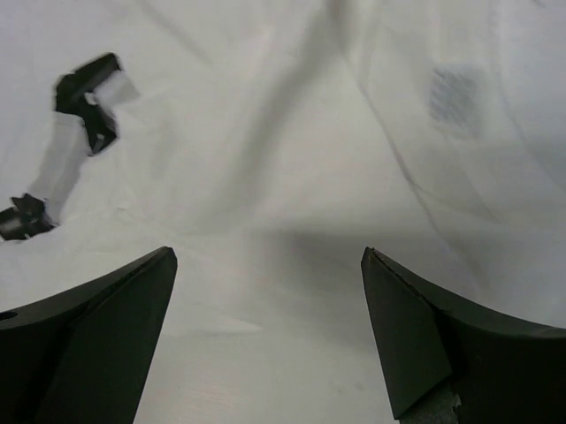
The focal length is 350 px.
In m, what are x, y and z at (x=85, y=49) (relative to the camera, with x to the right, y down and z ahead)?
(-0.138, -0.117, 0.238)

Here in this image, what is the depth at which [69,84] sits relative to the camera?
0.253 m

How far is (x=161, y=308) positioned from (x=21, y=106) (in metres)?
0.253

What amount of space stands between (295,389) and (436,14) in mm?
252

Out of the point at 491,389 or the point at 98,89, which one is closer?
the point at 491,389

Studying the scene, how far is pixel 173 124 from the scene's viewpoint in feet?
0.754

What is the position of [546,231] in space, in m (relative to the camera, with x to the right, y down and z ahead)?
(0.128, 0.007, 0.167)

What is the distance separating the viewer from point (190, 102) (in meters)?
0.220

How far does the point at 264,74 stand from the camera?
7.75 inches

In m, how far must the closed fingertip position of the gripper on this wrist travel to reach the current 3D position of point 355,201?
0.073

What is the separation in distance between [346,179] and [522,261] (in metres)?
0.099

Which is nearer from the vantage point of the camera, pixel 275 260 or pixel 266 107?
pixel 266 107

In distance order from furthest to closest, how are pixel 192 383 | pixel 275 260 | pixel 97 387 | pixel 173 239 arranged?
pixel 192 383 → pixel 173 239 → pixel 275 260 → pixel 97 387

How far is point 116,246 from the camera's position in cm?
28.5

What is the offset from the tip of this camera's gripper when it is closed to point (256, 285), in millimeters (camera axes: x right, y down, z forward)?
(-13, 31, 94)

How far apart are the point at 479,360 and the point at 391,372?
0.181 ft

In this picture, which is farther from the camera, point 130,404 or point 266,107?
point 266,107

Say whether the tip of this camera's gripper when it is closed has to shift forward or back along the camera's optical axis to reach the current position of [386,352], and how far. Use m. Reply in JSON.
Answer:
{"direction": "back", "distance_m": 0.032}

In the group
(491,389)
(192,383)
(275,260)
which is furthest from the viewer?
(192,383)

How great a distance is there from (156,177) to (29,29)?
5.67 inches

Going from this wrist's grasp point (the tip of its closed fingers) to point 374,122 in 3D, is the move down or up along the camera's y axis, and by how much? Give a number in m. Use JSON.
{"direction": "up", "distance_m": 0.067}

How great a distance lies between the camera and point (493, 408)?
0.063m

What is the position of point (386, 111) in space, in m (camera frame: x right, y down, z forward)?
(0.053, -0.055, 0.178)

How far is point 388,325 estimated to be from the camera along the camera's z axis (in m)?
0.115

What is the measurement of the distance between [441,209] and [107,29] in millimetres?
238

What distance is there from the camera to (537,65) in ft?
0.491

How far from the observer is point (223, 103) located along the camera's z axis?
8.34 inches
